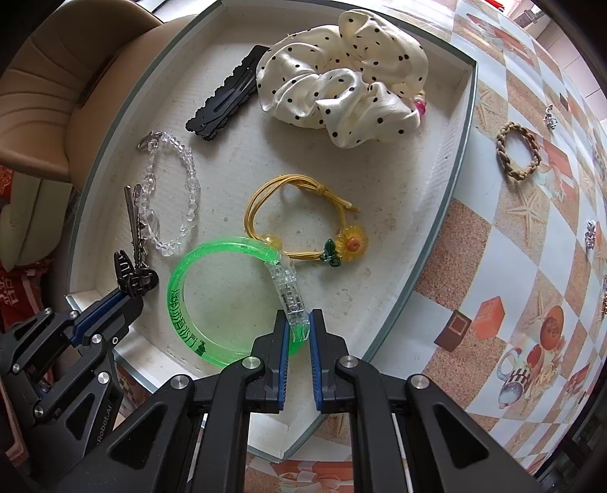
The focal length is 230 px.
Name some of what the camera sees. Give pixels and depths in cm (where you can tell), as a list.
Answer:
- green translucent bangle [197,303]
- braided tan bracelet [518,152]
- black snap clip [224,101]: 12.1 cm
- dark star-studded hair clip [133,228]: 12.5 cm
- shallow white tray [452,159]: 9.1 cm
- yellow sunflower hair tie [304,220]

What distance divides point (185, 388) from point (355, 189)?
121 mm

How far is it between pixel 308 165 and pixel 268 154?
0.024 metres

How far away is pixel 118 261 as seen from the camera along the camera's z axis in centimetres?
12.4

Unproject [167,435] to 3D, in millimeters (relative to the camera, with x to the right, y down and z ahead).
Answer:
(-34, 46, 41)

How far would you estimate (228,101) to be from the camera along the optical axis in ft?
0.395

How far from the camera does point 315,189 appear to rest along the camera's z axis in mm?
117

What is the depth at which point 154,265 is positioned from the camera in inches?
5.46

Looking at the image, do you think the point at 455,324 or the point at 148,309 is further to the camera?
the point at 148,309

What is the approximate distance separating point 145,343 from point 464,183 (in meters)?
0.253

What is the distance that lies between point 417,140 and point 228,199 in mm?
121

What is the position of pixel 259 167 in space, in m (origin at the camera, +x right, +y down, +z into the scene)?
(-0.022, -0.052, 0.126)

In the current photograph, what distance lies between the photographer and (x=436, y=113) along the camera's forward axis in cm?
11.2

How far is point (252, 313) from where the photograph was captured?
0.132 meters

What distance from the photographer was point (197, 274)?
13.5cm

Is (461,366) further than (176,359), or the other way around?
(176,359)

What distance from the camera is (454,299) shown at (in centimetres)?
12.0

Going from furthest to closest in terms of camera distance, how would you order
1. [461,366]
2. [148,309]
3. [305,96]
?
[148,309], [461,366], [305,96]
